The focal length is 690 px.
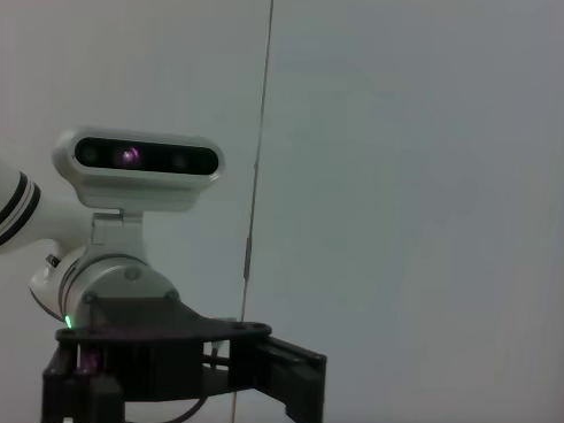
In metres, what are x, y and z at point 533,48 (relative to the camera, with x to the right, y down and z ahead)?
(0.264, -0.171, 0.740)

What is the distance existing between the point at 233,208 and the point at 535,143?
12.97 inches

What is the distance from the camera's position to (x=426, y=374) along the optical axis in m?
0.745

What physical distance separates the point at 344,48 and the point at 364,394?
36.1 centimetres

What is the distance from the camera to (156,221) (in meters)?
0.691

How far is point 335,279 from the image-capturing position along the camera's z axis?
0.723 m

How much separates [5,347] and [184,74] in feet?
1.047

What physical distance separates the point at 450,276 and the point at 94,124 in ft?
1.303

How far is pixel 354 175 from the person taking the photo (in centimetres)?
71.7

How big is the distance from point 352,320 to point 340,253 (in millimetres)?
72

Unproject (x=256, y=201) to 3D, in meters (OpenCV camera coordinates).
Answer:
(-0.026, -0.010, 0.704)

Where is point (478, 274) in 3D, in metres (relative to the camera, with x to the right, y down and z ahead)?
(0.210, 0.067, 0.746)

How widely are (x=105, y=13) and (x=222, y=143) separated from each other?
0.164 m

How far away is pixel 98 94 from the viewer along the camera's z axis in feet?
2.211

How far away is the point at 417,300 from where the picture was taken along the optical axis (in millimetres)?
738

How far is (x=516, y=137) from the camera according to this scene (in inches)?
29.24

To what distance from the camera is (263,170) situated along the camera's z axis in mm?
702

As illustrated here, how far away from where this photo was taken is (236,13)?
689mm
